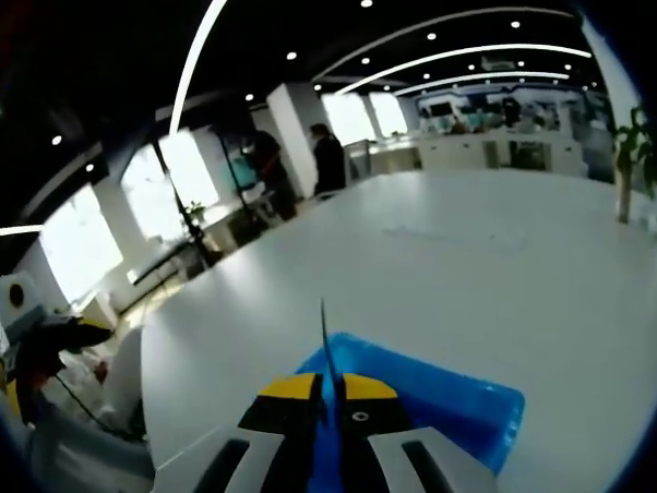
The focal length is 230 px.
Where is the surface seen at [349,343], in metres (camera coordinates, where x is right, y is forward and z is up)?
(0.019, 0.190, -0.085)

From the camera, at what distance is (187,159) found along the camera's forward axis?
331.9cm

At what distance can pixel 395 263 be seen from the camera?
1.221 feet

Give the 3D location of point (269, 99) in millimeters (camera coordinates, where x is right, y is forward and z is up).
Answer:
(-1117, 3684, 2832)

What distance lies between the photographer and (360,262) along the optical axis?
1.353ft

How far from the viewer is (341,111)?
4.466 meters

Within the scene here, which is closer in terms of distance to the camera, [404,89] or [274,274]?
[274,274]

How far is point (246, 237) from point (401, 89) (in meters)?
5.464

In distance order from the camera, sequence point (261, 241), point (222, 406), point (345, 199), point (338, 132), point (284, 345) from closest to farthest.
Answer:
point (222, 406) < point (284, 345) < point (261, 241) < point (345, 199) < point (338, 132)

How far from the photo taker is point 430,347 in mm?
207

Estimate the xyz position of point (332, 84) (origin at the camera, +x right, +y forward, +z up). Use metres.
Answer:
(0.091, 4.150, 3.550)

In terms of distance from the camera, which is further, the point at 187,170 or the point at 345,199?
the point at 187,170

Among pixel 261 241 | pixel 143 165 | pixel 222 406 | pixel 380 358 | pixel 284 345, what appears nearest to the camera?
pixel 380 358

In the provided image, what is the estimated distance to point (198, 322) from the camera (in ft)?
1.316

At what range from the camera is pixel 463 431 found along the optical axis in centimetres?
11.2

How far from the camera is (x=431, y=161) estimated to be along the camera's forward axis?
7.632 feet

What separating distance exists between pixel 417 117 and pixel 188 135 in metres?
5.310

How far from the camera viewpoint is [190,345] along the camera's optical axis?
336 mm

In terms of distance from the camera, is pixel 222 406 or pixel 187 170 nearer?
pixel 222 406

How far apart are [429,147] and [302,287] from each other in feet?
8.250

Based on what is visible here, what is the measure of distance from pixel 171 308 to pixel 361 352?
1.852 feet

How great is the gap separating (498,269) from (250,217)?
1860mm

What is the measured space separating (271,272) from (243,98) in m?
4.317
